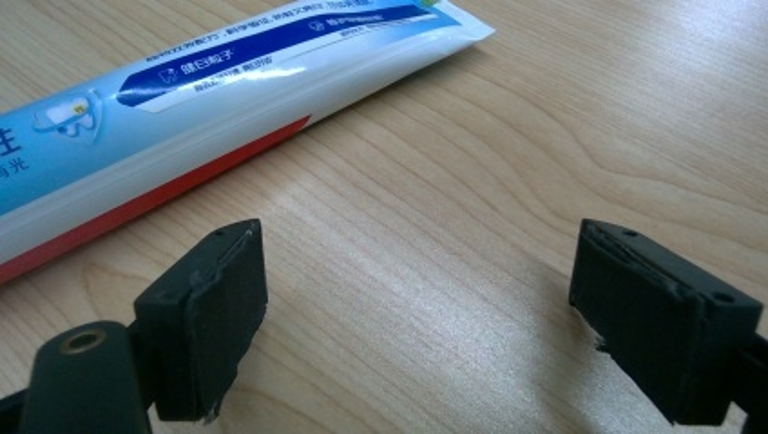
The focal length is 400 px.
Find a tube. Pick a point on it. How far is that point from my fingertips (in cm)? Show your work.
Where the fingertips would meet: at (414, 239), depth ≈ 11.2 cm
Tube: at (209, 100), depth ≈ 10.9 cm
Ahead = object depth − fingertip depth = 10.9 − 11.2 = -0.3 cm
Right of the fingertips ≈ -5.7 cm
Down from the fingertips ≈ -3.9 cm
Distance = √(ahead² + right² + down²) = √((-0.3)² + (-5.7)² + (-3.9)²) = 6.9 cm
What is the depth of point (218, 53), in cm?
11.4
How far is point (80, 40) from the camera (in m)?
0.168
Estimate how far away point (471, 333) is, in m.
0.103
